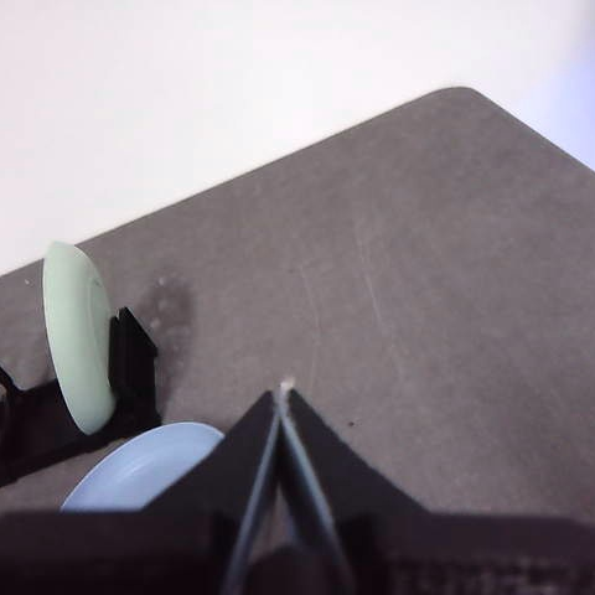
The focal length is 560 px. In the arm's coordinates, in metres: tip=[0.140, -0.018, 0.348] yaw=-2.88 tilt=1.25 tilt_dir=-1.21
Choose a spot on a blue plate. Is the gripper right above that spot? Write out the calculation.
Blue plate: at (144, 469)
Going straight down, the gripper lands: below the picture
Offset right in the picture ≈ -0.227 m
Offset up in the picture ≈ 0.217 m
Picture right, in the arm's axes = (cos(yaw), sin(yaw)) = (cos(-2.88), sin(-2.88)) = (-0.966, -0.259)
Picture up, in the arm's axes = (-sin(yaw), cos(yaw)) = (0.259, -0.966)
Move = offset right × picture right + offset up × picture up = -0.227 × (-0.966, -0.259) + 0.217 × (0.259, -0.966) = (0.275, -0.151) m
Target = tip + move = (0.140, -0.018) + (0.275, -0.151) = (0.415, -0.169) m
Length of the move = √(0.275² + (-0.151)²) = 0.314 m
Lined up (within 0.02 m)? 0.314 ≥ 0.02, so no
